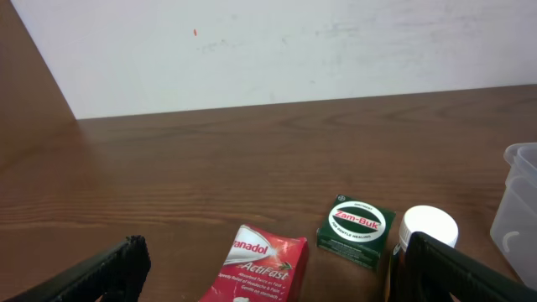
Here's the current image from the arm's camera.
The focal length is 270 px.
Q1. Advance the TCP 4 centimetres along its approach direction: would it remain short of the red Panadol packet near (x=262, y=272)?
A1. yes

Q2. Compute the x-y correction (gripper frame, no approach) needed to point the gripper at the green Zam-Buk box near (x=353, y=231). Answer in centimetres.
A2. right: 8.3, down: 11.6

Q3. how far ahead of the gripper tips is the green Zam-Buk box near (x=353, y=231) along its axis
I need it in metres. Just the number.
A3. 0.134

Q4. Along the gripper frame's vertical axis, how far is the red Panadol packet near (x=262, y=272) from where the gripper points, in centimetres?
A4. down: 11.9

